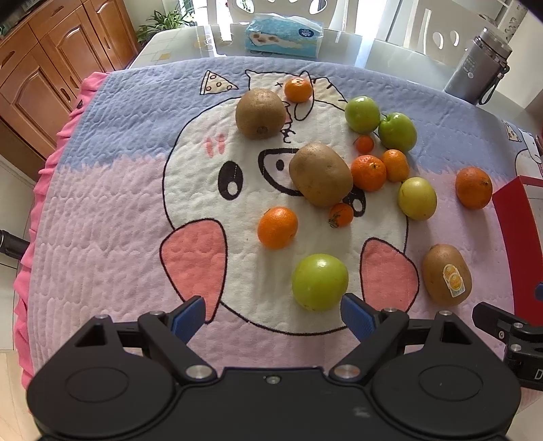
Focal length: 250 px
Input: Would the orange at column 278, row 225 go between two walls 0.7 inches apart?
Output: No
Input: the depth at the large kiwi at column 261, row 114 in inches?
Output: 9.9 inches
